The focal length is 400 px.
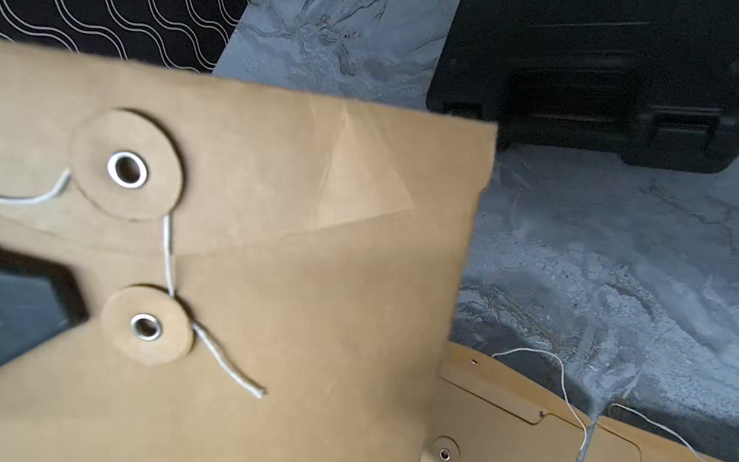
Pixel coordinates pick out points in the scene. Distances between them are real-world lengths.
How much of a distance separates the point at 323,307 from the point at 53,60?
81mm

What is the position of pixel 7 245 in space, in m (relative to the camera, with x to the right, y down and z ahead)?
(-0.093, 0.004, 0.110)

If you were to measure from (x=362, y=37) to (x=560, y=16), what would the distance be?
262 millimetres

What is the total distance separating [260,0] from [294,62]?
0.164 metres

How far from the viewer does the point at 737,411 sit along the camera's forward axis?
0.763 feet

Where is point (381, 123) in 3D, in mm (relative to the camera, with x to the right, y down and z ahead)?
(3, -24, 100)

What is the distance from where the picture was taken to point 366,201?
105 millimetres

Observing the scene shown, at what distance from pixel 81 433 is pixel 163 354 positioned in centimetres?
4.4

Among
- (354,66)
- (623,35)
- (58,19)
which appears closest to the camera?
(623,35)

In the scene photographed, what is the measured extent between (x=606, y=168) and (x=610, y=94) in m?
0.058

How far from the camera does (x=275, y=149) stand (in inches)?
4.01

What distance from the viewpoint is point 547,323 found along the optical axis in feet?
0.996

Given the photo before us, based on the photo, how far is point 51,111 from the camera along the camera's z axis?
100 millimetres

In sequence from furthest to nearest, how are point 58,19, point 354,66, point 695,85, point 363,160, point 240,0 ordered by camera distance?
point 240,0, point 58,19, point 354,66, point 695,85, point 363,160

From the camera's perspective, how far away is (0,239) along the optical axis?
0.109m

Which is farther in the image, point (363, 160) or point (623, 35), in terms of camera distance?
point (623, 35)

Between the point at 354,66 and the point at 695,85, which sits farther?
the point at 354,66

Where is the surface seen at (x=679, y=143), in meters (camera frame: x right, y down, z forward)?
(0.216, -0.056, 0.268)

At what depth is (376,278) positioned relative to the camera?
0.368ft

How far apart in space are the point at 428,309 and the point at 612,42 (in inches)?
11.31

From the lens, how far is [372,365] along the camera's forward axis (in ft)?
0.396

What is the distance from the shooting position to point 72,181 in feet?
0.343

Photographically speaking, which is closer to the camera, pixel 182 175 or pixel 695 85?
pixel 182 175
